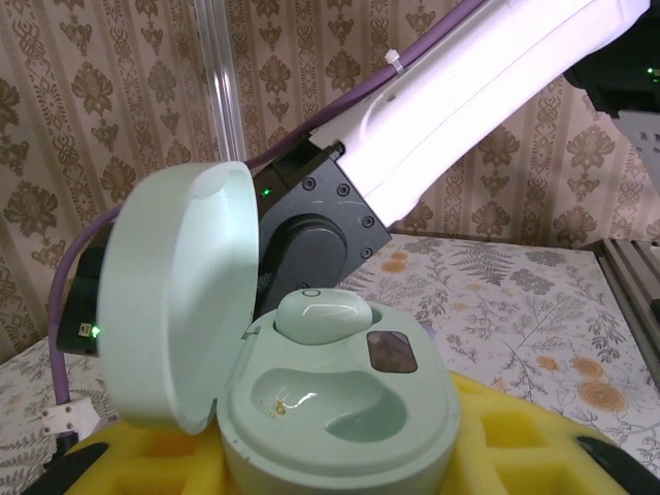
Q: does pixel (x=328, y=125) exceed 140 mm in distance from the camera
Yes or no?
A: Yes
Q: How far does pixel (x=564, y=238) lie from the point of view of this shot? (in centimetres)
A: 72.3 cm
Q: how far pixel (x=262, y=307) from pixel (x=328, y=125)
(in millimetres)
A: 106 mm
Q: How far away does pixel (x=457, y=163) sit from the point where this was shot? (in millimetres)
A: 734 mm
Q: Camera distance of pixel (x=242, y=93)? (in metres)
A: 0.828 m
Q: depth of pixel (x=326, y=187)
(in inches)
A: 7.6 in
